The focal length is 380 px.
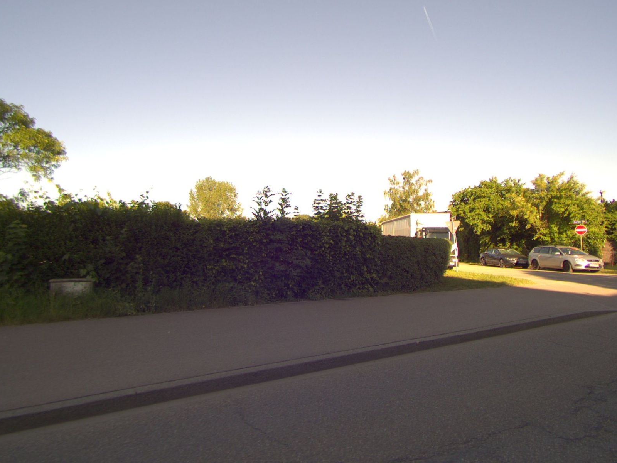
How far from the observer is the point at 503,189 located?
3308cm

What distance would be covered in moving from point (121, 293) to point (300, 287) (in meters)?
4.27

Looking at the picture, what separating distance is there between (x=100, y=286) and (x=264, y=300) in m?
3.66

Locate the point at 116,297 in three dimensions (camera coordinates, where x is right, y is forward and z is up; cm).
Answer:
(-390, 751, -129)

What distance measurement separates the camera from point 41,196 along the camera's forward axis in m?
7.84

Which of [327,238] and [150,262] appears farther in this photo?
[327,238]

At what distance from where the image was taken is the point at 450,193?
1397 inches

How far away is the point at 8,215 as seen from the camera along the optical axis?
24.6 ft

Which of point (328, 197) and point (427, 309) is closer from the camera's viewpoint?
point (427, 309)

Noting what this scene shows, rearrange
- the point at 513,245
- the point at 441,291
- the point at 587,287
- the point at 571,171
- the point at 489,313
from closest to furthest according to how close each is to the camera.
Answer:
1. the point at 489,313
2. the point at 441,291
3. the point at 587,287
4. the point at 571,171
5. the point at 513,245

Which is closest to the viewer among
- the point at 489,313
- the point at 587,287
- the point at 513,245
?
the point at 489,313

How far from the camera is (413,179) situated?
57.2 meters

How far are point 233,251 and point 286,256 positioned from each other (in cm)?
137

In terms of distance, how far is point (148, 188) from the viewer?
9.39 meters

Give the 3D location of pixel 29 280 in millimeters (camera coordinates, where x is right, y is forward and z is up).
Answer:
(-5654, 7401, -958)

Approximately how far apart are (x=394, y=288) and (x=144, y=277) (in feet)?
23.4

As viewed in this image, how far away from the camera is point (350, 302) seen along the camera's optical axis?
9.23 m

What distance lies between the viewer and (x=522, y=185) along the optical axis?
30.3 meters

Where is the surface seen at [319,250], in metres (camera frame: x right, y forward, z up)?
(0.29, 10.08, -0.49)

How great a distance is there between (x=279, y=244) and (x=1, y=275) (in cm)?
584

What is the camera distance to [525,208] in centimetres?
2800

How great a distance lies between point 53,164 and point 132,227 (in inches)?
157

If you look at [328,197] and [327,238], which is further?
[328,197]
